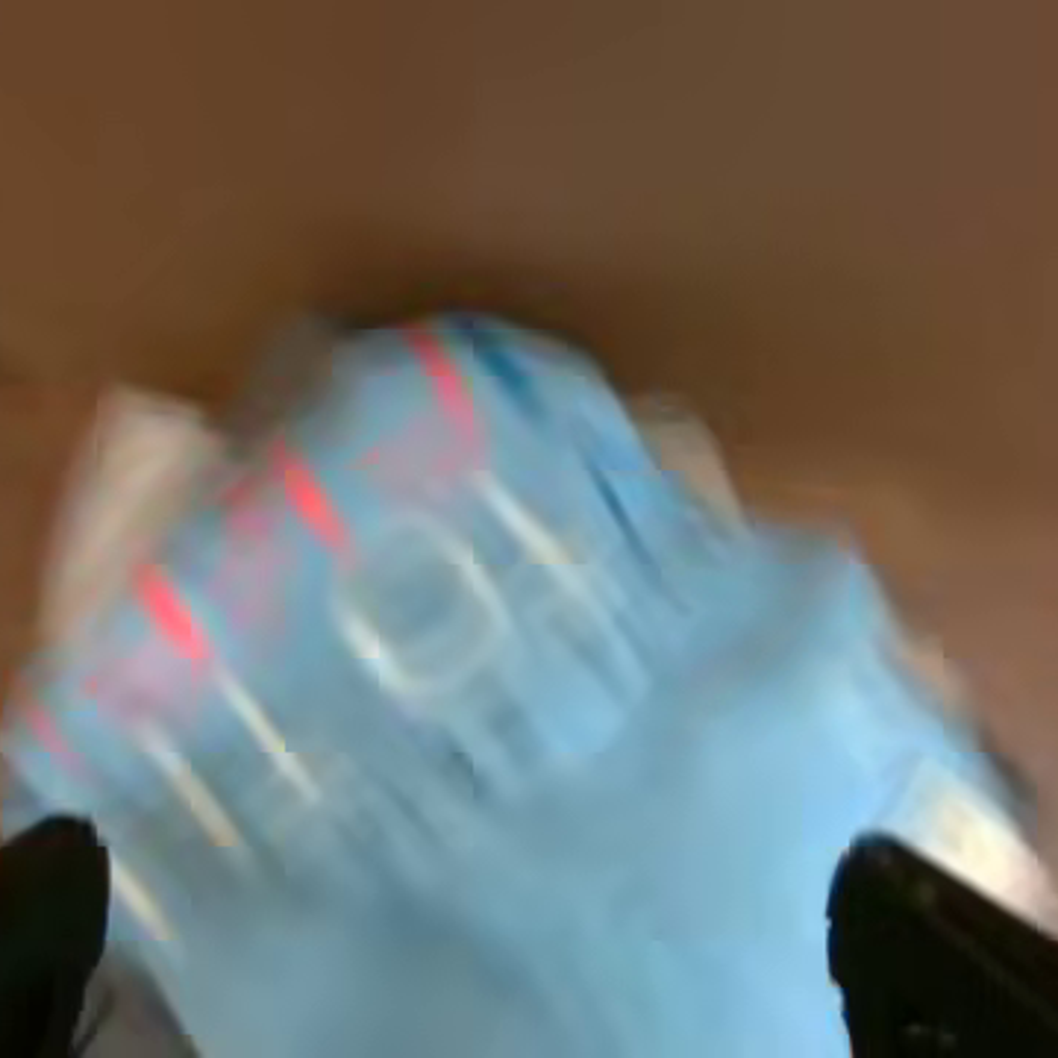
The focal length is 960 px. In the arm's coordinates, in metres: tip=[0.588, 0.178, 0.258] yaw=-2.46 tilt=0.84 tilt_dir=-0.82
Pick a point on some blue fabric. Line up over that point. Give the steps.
Blue fabric: at (601, 715)
Going straight down, the gripper lands at: (522, 899)
Error right in the picture: about 0.023 m
Error up in the picture: about 0.049 m
Picture right, in the arm's axes = (cos(yaw), sin(yaw)) = (cos(-2.46), sin(-2.46)) = (-0.777, -0.630)
Picture up, in the arm's axes = (-sin(yaw), cos(yaw)) = (0.630, -0.777)
Move = error right * picture right + error up * picture up = 0.023 * (-0.777, -0.630) + 0.049 * (0.630, -0.777) = (0.013, -0.053) m
Goal = tip + move = (0.588, 0.178) + (0.013, -0.053) = (0.601, 0.125) m
Length of the move = sqrt(0.013^2 + (-0.053)^2) = 0.055 m
Lined up before moving (within 0.02 m)? 0.055 >= 0.02, so no
